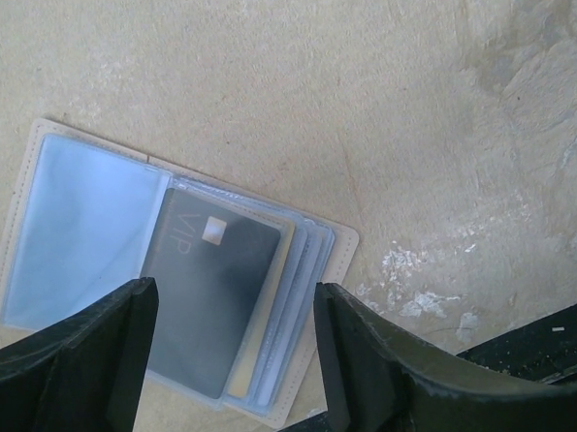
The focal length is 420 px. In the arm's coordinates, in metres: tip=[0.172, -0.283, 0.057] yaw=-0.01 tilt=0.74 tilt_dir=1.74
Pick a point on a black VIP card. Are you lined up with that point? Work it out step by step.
Black VIP card: pixel (211, 251)
Going straight down, the gripper lands at: (250, 267)
Offset right in the picture ≈ -0.017 m
Offset up in the picture ≈ 0.007 m
Picture right, in the arm's axes = (cos(yaw), sin(yaw)) = (cos(-0.01), sin(-0.01)) = (1.000, -0.010)
Picture up, in the arm's axes = (-sin(yaw), cos(yaw)) = (0.010, 1.000)
Move = offset right * picture right + offset up * picture up = -0.017 * (1.000, -0.010) + 0.007 * (0.010, 1.000) = (-0.017, 0.007) m
New position = tip + move = (0.172, -0.283) + (-0.017, 0.007) = (0.155, -0.276) m
Length of the move = sqrt((-0.017)^2 + 0.007^2) = 0.018 m
Lined up (within 0.02 m)? 0.018 < 0.02, so yes
